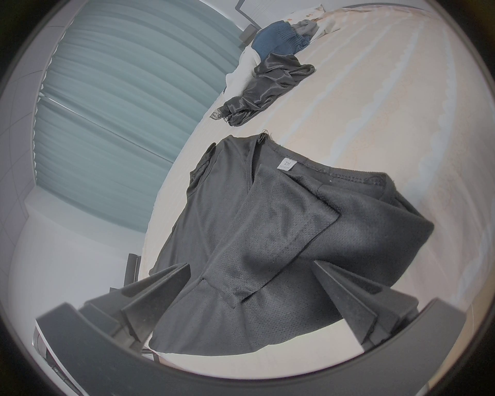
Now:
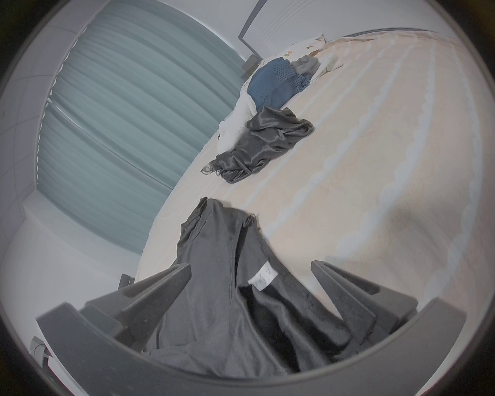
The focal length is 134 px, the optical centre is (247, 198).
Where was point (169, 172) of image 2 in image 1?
[169, 146]
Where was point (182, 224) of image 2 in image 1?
[191, 172]
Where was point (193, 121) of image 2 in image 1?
[191, 92]
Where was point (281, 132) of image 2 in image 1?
[286, 71]
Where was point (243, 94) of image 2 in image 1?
[248, 49]
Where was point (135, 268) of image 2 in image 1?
[141, 246]
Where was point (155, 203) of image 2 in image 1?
[157, 179]
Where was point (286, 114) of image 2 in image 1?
[290, 57]
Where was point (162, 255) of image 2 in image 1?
[168, 217]
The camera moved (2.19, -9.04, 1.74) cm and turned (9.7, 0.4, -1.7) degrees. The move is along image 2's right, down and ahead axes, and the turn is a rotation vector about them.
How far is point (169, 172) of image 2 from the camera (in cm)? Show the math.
Same point in image 1: (169, 146)
Lens distortion: too large to triangulate
Estimated depth ≈ 149.2 cm
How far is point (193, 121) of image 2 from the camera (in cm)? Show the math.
Same point in image 1: (191, 92)
Lens distortion: too large to triangulate
Estimated depth ≈ 129.8 cm
